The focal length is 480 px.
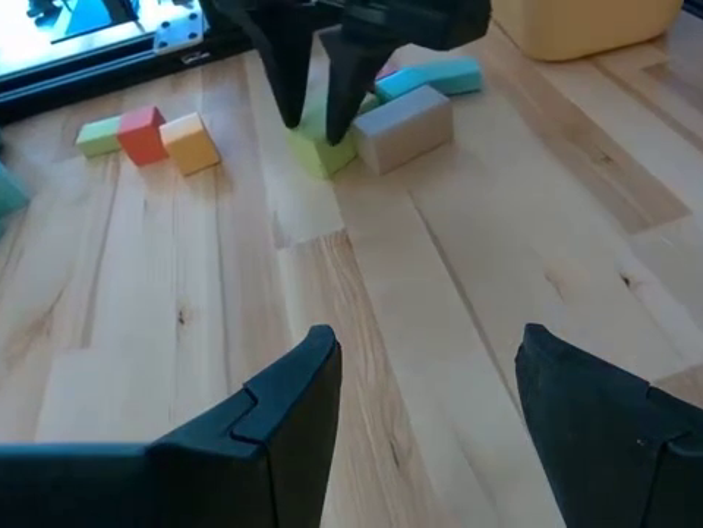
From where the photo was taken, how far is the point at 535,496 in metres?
0.170

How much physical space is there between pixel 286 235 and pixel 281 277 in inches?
1.35

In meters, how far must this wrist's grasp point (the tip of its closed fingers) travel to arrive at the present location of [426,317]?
0.127

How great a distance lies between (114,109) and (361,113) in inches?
11.00

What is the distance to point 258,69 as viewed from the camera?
1.511ft

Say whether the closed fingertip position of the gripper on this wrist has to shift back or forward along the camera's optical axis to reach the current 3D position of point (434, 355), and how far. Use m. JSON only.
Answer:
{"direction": "forward", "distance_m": 0.110}

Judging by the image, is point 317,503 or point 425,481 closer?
point 317,503

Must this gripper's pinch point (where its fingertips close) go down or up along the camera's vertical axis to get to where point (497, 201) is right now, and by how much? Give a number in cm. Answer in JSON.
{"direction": "up", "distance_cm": 5.7}

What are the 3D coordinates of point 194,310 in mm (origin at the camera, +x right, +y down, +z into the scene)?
(-88, 26, 272)

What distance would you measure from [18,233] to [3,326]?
9.2 centimetres

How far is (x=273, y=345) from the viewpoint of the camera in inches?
9.56

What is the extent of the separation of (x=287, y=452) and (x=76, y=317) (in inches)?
10.59

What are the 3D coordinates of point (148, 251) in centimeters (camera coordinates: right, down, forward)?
(-13.0, -0.8, 31.4)

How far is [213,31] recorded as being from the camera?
1.584 ft

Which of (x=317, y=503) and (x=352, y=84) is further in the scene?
(x=352, y=84)

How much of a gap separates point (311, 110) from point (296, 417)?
0.945 feet

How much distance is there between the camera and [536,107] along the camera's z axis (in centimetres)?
32.7

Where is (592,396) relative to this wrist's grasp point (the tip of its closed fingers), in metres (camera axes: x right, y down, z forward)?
(0.020, 0.000, -0.038)

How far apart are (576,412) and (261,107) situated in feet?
1.264

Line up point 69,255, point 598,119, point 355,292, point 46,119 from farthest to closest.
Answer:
1. point 46,119
2. point 69,255
3. point 598,119
4. point 355,292

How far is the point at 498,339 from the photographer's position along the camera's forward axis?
0.710 feet

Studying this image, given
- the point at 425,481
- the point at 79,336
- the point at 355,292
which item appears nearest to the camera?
the point at 425,481

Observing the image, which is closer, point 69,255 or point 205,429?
point 205,429

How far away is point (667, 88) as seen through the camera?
1.018 ft

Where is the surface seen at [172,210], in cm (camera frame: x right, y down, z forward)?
(-12.4, -3.7, 33.9)

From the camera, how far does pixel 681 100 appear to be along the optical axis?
0.981 ft

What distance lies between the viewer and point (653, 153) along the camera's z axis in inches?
10.76
